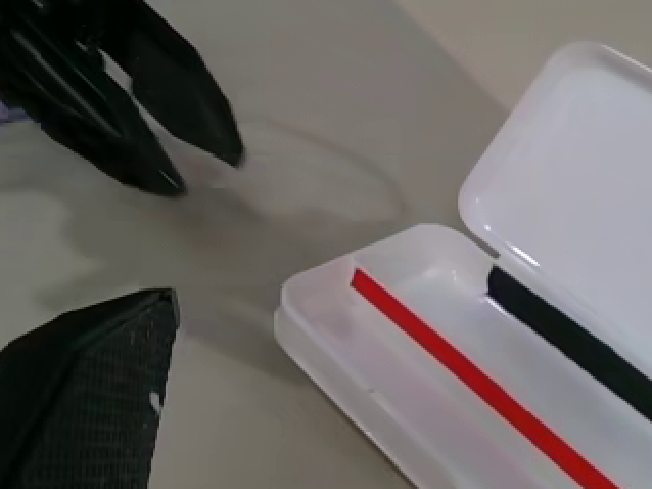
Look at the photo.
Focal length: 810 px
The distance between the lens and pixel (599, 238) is 284 mm.
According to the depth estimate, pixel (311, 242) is 320 mm from the camera.
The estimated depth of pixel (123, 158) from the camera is 243 mm.
